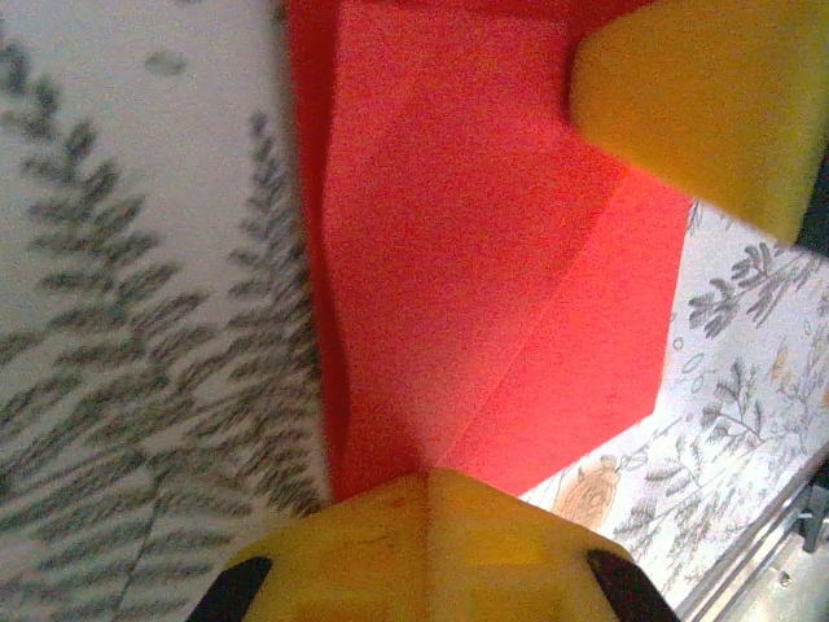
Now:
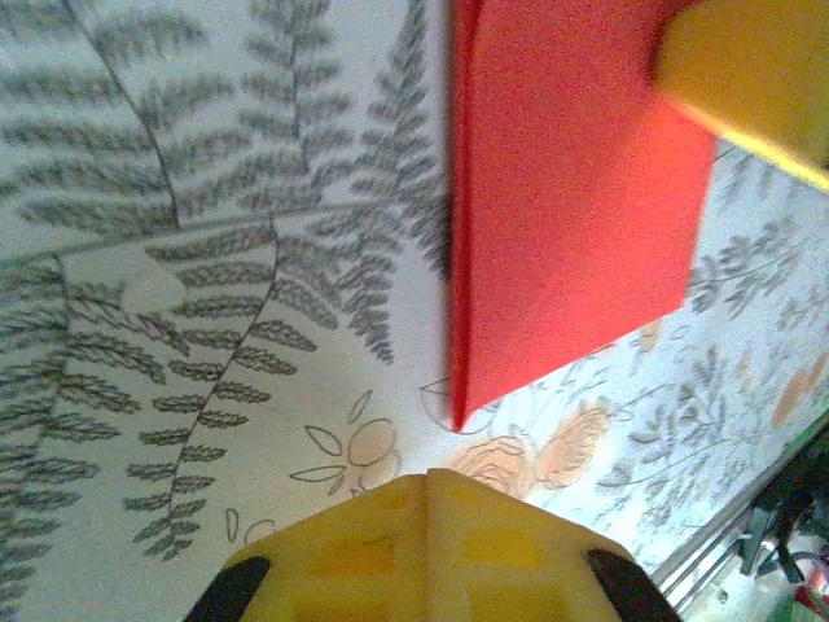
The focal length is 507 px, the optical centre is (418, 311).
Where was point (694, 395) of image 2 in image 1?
[721, 414]
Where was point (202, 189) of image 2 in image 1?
[35, 448]
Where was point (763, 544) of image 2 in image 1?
[825, 522]
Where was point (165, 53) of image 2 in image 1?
out of view
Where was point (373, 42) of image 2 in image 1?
[215, 223]
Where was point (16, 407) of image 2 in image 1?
out of view
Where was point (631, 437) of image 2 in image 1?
[648, 478]
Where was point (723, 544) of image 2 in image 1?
[781, 528]
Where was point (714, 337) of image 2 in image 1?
[737, 352]
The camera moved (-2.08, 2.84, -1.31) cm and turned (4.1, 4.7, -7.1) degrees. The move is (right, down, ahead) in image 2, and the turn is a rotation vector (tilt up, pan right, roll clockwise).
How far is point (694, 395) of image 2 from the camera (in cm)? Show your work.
Same point in image 1: (721, 414)
Lens distortion: small
Corrected for the turn = (721, 414) rotated by (-4.1, -4.7, 7.1) degrees = (656, 481)
Shift in y = 481 - 395 = 86 px
Pixels from centre = 481 - 311 = 170 px
Depth = (focal length * move down - pixels from centre * move ahead) / shift = (507 * 2.84 - 170 * (-1.31)) / 86 = (1439.88 - (-222.7)) / 86 = 1662.58 / 86 = 19.3 cm
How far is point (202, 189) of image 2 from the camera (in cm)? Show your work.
Same point in image 1: (35, 448)
Lens distortion: small
Corrected for the turn = (35, 448) rotated by (-4.1, -4.7, 7.1) degrees = (-62, 443)
Shift in x = -62 - 202 = -264 px
Pixels from centre = -62 - 418 = -480 px
Depth = (focal length * move right - pixels from centre * move ahead) / shift = (507 * (-2.08) - (-480) * (-1.31)) / (-264) = (-1054.56 - 628.8) / (-264) = -1683.36 / (-264) = 6.4 cm
